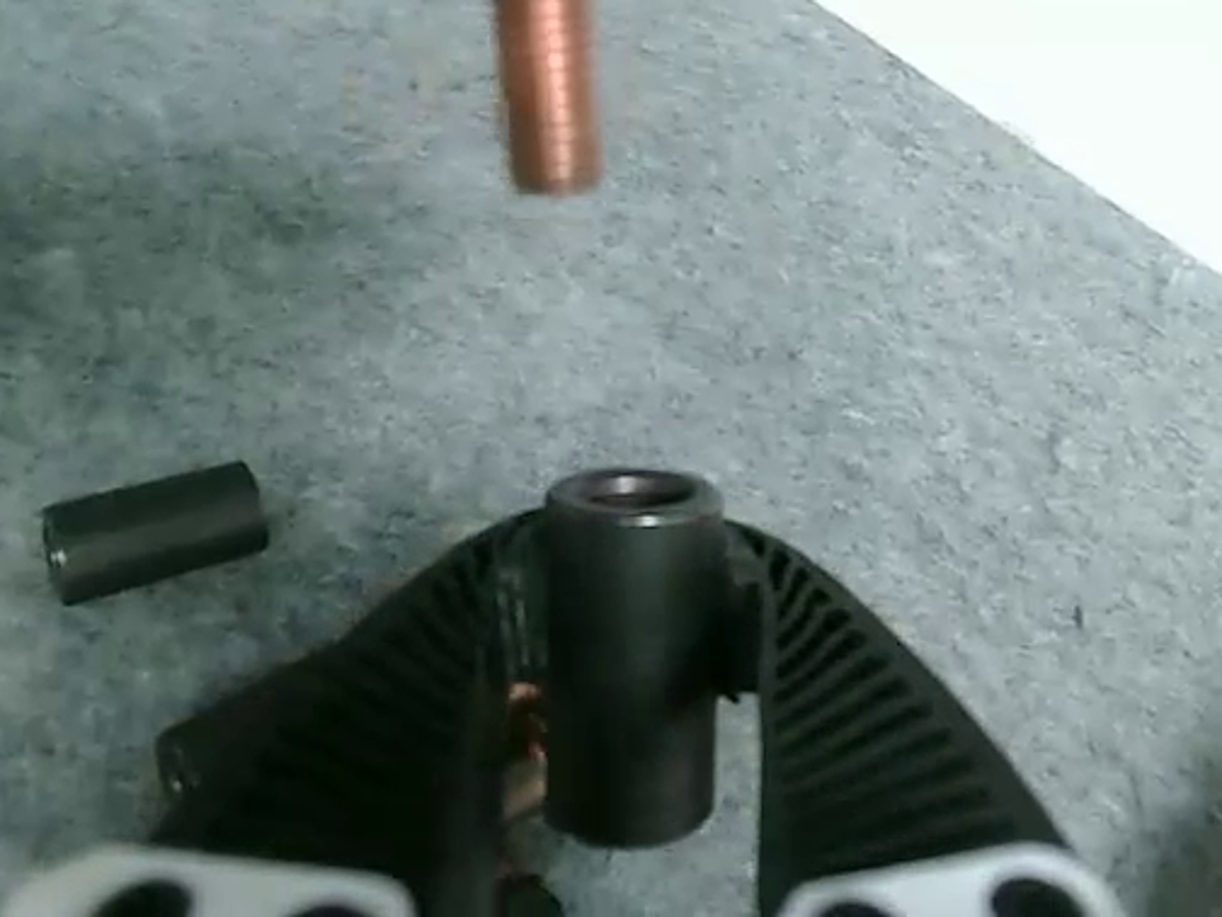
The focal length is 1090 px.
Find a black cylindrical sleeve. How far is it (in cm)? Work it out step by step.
Location: (634, 702)
Opposite edges: (635, 471), (639, 845)
Span in pixels = √((639 − 635)² + (845 − 471)²) = 374 px
Physical span ≈ 3.8 cm
Distance = focal length × physical span / span in pixels = 1090 × 3.8 / 374 = 11.1 cm
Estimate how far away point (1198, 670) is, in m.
0.260
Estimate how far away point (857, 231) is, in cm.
35.2
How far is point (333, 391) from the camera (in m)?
0.235
